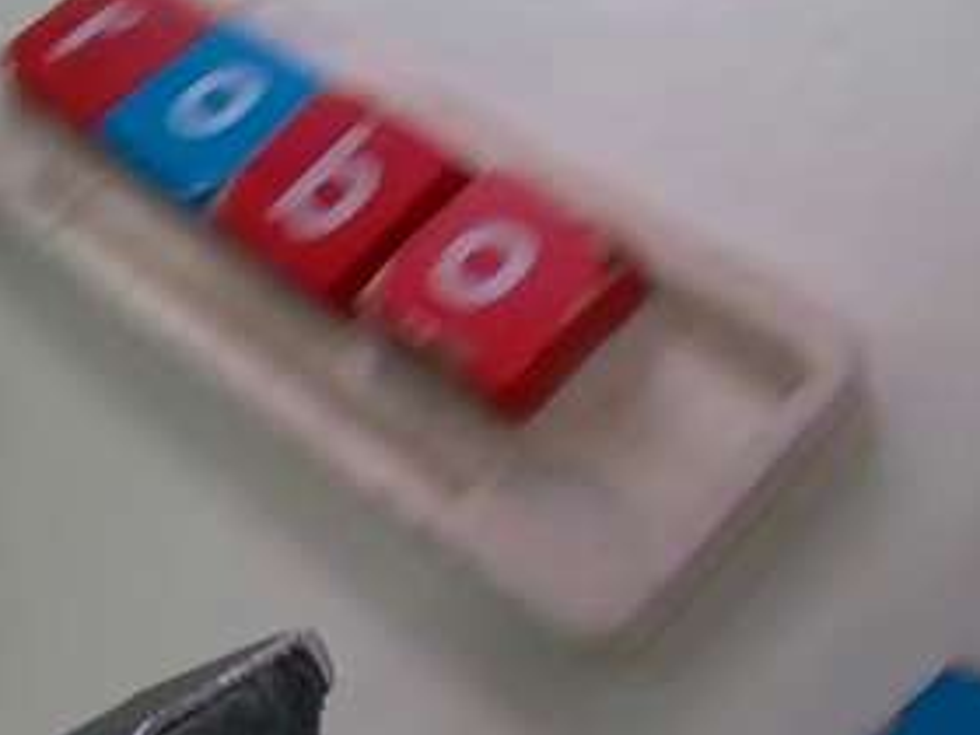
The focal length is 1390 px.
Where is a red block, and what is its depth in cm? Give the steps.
Location: (341, 183)
Endpoints: (269, 267), (399, 126)
Size in the image = √((399 - 269)² + (267 - 126)²) = 192 px
Physical size ≈ 3.1 cm
Distance = focal length · physical size / size in the image = 1390 · 3.1 / 192 = 22.4 cm
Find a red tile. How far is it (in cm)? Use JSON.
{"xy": [85, 54], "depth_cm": 23.8}
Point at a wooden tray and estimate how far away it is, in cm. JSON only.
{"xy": [589, 509], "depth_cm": 18.9}
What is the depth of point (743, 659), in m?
0.181
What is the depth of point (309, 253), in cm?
20.7
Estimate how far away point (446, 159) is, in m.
0.211
